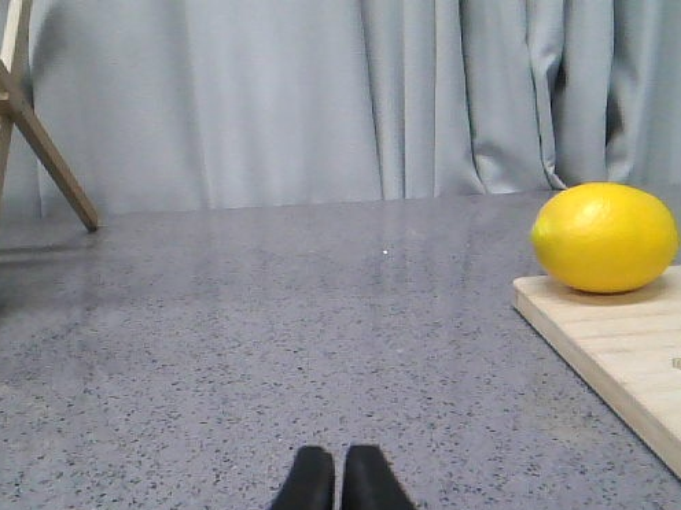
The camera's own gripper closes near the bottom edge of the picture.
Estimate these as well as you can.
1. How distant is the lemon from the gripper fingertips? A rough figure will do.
0.30m.
